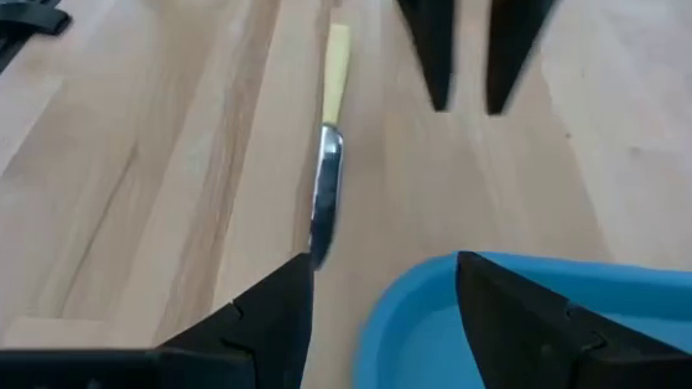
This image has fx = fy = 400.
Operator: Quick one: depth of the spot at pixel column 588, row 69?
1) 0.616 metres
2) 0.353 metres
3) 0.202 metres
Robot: 2
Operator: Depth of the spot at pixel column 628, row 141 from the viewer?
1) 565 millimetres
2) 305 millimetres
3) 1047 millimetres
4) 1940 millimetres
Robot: 2
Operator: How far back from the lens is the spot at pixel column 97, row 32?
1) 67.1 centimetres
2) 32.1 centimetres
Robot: 2
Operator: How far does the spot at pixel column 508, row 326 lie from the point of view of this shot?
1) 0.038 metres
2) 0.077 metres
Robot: 2
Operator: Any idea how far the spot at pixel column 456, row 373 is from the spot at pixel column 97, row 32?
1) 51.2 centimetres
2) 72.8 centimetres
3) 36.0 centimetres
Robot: 3
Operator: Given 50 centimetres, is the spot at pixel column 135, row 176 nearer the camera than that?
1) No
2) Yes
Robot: 2
